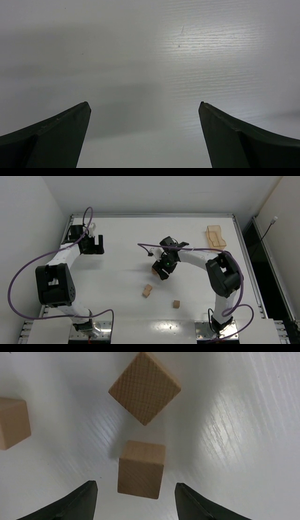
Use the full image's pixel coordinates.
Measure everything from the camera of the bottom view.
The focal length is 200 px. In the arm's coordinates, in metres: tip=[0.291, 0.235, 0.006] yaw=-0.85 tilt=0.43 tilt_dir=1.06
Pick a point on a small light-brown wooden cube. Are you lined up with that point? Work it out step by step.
Small light-brown wooden cube: pixel (140, 469)
Going straight down, the gripper lands at: (134, 487)
Offset right in the picture ≈ 0.005 m
Offset up in the picture ≈ 0.018 m
Picture right, in the arm's axes = (cos(yaw), sin(yaw)) = (cos(-0.85), sin(-0.85)) = (0.660, -0.751)
Picture up, in the arm's axes = (-sin(yaw), cos(yaw)) = (0.751, 0.660)
Move = offset right × picture right + offset up × picture up = 0.005 × (0.660, -0.751) + 0.018 × (0.751, 0.660) = (0.017, 0.008) m
Target = tip + move = (0.291, 0.235) + (0.017, 0.008) = (0.308, 0.243) m
Length of the move = √(0.017² + 0.008²) = 0.019 m
Lined up (within 0.02 m)? 0.019 < 0.02, so yes
